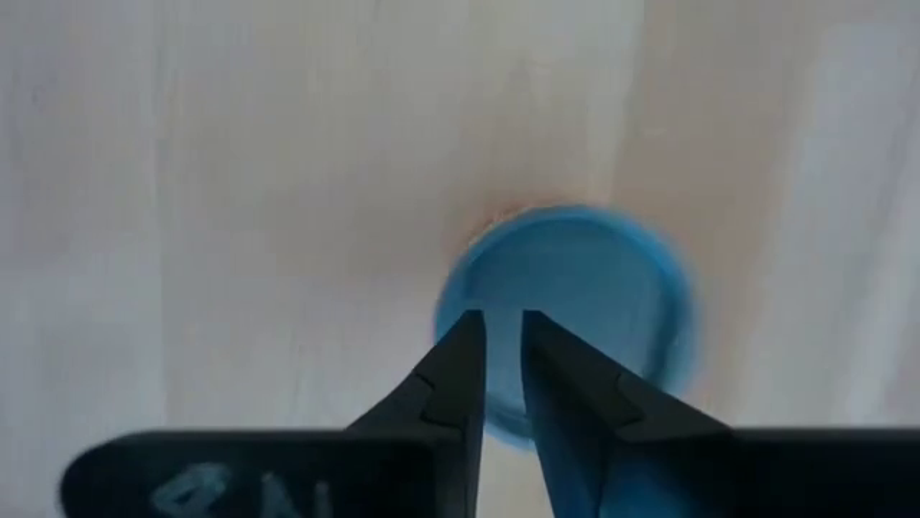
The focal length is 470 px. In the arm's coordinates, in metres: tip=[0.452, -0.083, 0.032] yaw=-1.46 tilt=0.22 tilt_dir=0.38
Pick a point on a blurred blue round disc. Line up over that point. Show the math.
Blurred blue round disc: at (577, 311)
Spot straight below the gripper: (501, 302)
Gap right in the picture ≈ 0.022 m
Gap up in the picture ≈ -0.002 m
Picture right, in the arm's axes = (cos(yaw), sin(yaw)) = (cos(-1.46), sin(-1.46)) = (0.111, -0.994)
Picture up, in the arm's axes = (-sin(yaw), cos(yaw)) = (0.994, 0.111)
Move = gap right × picture right + gap up × picture up = 0.022 × (0.111, -0.994) + (-0.002) × (0.994, 0.111) = (0.000, -0.022) m
New position = tip + move = (0.452, -0.083) + (0.000, -0.022) = (0.452, -0.105) m
Distance to move = √(0.000² + (-0.022)²) = 0.022 m
Lined up before the move (within 0.02 m)? 0.022 ≥ 0.02, so no
